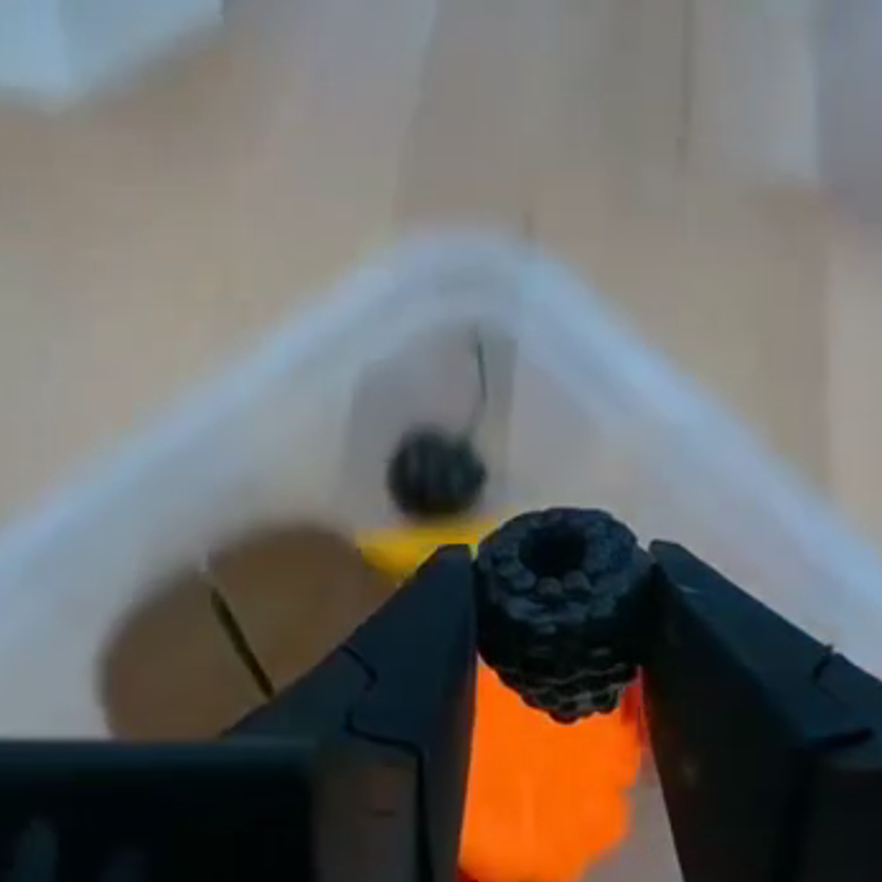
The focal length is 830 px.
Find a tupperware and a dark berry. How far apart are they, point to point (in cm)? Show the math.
Tupperware: pixel (733, 471), depth ≈ 22.4 cm
Dark berry: pixel (560, 598), depth ≈ 9.2 cm
Offset in the image plane ≈ 6.0 cm
Depth offset = 22.4 - 9.2 = 13.2 cm
Straight-line distance = sqrt(offset in the image plane^2 + depth offset^2) = sqrt(6.0^2 + 13.2^2) = 14.5 cm
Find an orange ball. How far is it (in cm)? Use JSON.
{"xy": [542, 786], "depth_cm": 16.8}
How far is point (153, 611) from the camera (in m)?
0.171
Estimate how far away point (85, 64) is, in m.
0.270
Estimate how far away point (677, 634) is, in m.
0.084
